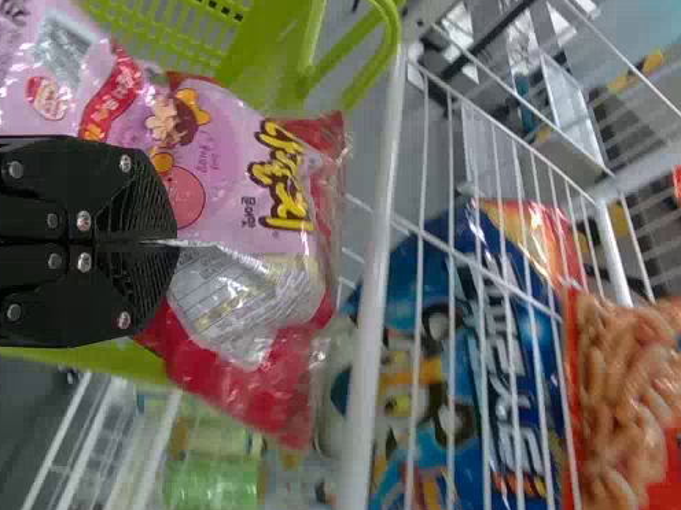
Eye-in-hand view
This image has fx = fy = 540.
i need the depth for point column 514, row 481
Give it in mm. 341
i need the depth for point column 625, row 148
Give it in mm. 1291
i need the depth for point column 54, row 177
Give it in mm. 119
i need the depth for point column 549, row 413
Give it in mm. 360
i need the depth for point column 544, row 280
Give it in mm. 411
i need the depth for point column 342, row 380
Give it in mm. 444
